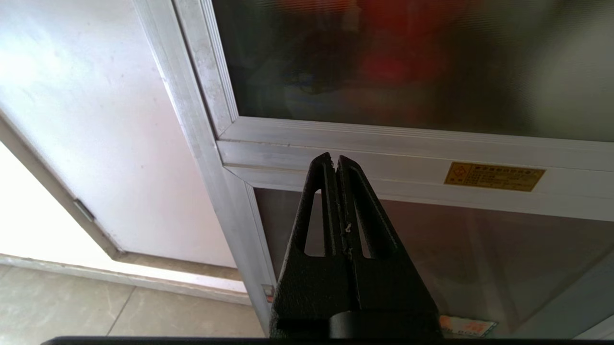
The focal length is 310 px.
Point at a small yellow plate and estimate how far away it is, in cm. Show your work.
Location: (494, 176)
Edges: (447, 172), (538, 180)
Apparent span = √((538 − 447)² + (180 − 172)²) = 91 px
Actual span ≈ 9.2 cm
Distance from the camera = focal length × actual span ÷ apparent span = 310 × 9.2 ÷ 91 = 31.3 cm
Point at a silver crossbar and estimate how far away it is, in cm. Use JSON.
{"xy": [383, 153], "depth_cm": 33.6}
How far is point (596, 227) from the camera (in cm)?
35.6
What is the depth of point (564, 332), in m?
0.539
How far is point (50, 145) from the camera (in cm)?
78.3
